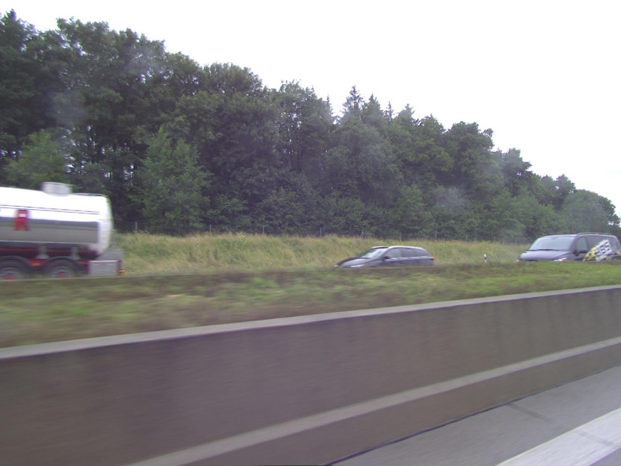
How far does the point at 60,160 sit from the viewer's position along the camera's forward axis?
107 feet

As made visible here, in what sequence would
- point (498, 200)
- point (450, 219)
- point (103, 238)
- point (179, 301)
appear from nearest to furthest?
1. point (179, 301)
2. point (103, 238)
3. point (450, 219)
4. point (498, 200)

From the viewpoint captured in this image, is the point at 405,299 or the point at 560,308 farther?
the point at 560,308

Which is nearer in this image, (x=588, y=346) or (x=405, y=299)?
(x=405, y=299)

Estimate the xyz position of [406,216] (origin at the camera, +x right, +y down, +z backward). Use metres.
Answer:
(13.05, -2.15, -52.47)

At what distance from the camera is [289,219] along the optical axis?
44256 millimetres

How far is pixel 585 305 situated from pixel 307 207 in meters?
42.9

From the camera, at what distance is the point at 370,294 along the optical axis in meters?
3.83

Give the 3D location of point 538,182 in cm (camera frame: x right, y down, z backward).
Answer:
(4724, -996, -8077)

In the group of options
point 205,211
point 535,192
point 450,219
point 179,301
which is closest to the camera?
point 179,301

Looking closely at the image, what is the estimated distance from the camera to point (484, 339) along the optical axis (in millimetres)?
3706

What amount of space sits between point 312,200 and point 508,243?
79.9ft

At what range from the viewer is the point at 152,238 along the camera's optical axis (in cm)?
1355

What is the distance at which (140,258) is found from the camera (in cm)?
1354

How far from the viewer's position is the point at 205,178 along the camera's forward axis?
3888 centimetres

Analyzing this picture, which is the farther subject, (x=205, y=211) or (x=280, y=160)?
(x=280, y=160)

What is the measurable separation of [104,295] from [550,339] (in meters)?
4.58

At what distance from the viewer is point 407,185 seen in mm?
52499

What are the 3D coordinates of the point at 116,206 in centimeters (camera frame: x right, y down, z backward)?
(-668, -87, -1295)

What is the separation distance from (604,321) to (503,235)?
196ft

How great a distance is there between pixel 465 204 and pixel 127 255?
5829 centimetres

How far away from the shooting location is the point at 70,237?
1226 cm

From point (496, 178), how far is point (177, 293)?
68.6 m
